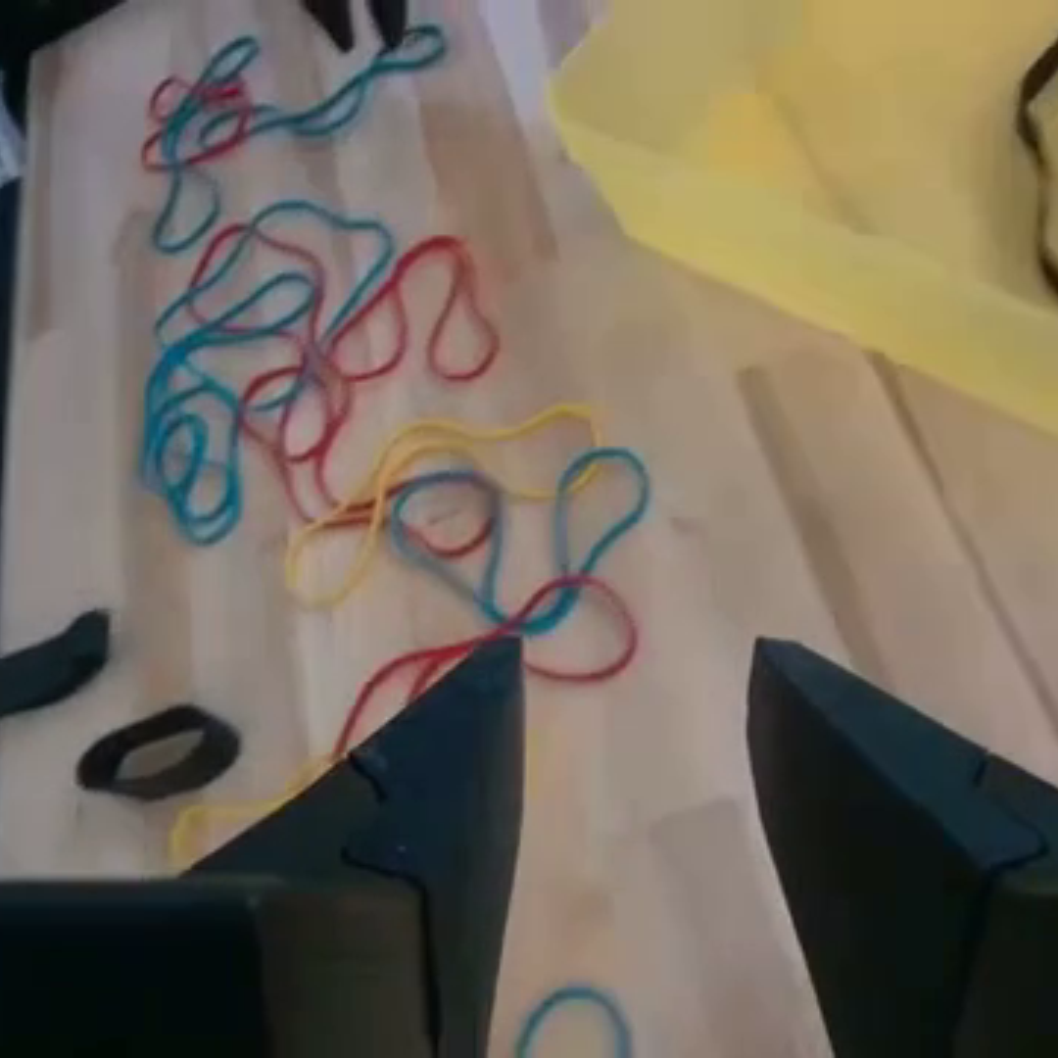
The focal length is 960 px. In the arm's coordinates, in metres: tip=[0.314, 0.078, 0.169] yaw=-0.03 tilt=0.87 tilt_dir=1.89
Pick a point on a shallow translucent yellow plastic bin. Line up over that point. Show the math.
Shallow translucent yellow plastic bin: pixel (786, 127)
Spot straight below the gripper: (850, 856)
Gap right in the image ≈ 0.008 m (as if seen from straight overhead; perspective puts the point's pixel left of the landing spot)
Gap up in the image ≈ 0.264 m
Image right, in the arm's axes = (cos(yaw), sin(yaw)) = (cos(-0.03), sin(-0.03)) = (1.000, -0.030)
Image up, in the arm's axes = (-sin(yaw), cos(yaw)) = (0.030, 1.000)
Move = gap right × image right + gap up × image up = 0.008 × (1.000, -0.030) + 0.264 × (0.030, 1.000) = (0.016, 0.264) m
New position = tip + move = (0.314, 0.078) + (0.016, 0.264) = (0.330, 0.342) m
Distance to move = √(0.016² + 0.264²) = 0.264 m
Lined up before moving (within 0.02 m)? 0.264 ≥ 0.02, so no
